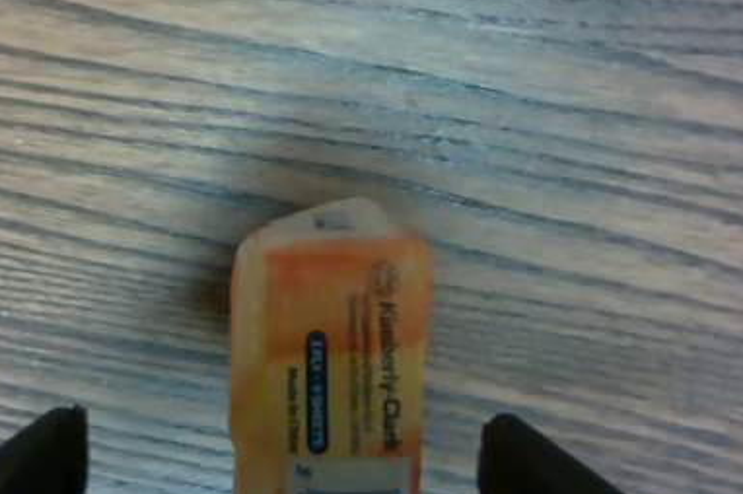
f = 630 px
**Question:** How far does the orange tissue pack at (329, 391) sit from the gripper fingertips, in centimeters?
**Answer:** 2.3 cm

